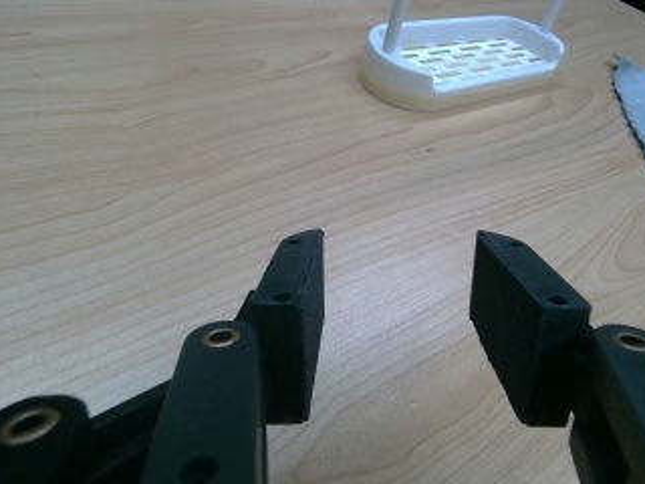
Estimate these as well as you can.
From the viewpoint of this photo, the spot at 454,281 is 18 cm away.
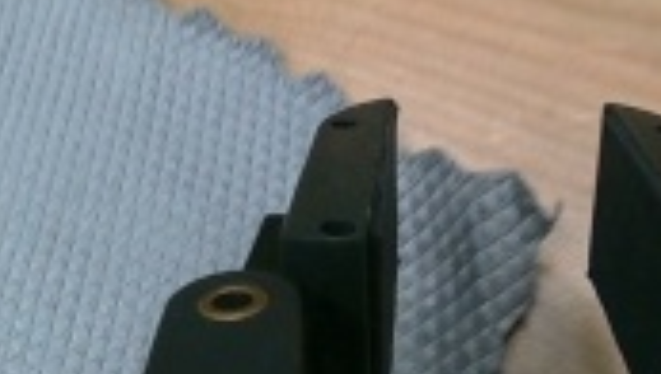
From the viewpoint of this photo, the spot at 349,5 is 15 cm away.
